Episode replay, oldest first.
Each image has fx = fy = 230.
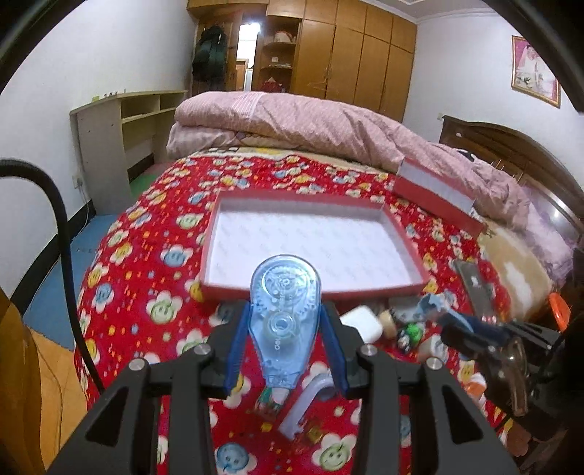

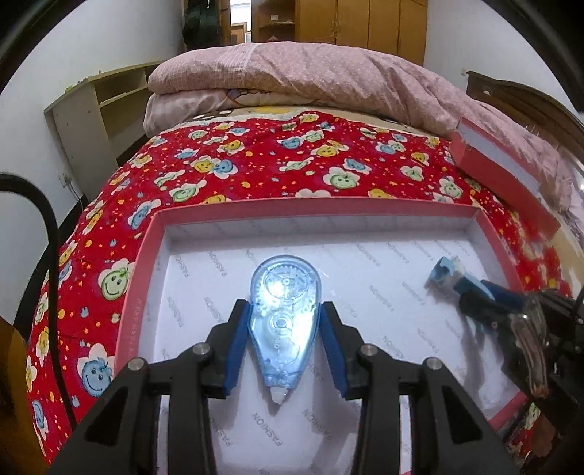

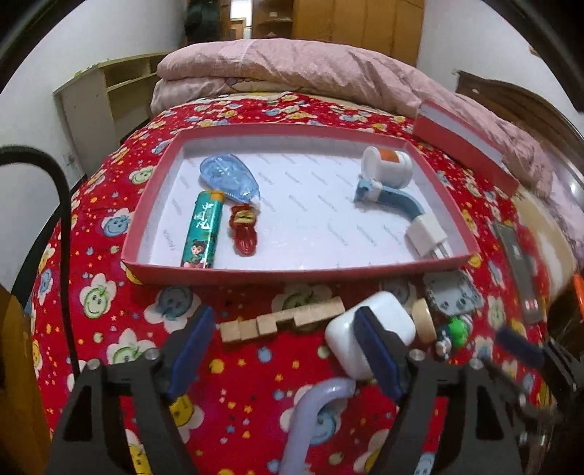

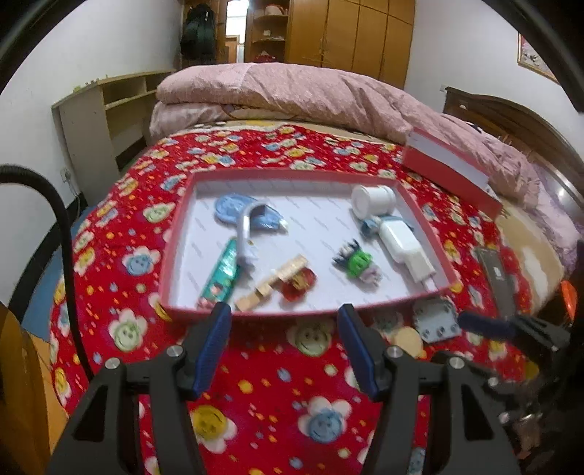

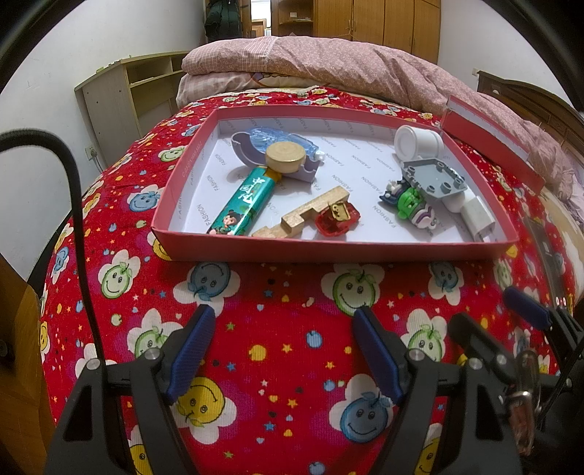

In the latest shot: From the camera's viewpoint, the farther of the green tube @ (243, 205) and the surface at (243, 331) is the green tube @ (243, 205).
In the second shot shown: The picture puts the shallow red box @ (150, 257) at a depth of 0.126 metres.
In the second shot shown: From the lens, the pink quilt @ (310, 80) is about 0.452 metres away.
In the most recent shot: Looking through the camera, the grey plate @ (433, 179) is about 0.148 metres away.
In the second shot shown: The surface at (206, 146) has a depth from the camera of 0.293 metres.
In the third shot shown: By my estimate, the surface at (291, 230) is 0.175 metres from the camera.
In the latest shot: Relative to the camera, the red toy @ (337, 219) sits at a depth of 0.134 metres.
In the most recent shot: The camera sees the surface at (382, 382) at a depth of 0.071 metres.
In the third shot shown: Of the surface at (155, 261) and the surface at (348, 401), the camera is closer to the surface at (348, 401).
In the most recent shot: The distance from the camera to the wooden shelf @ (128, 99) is 0.756 metres.
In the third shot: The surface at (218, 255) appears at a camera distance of 0.158 metres.
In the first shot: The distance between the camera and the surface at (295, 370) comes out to 0.099 metres.
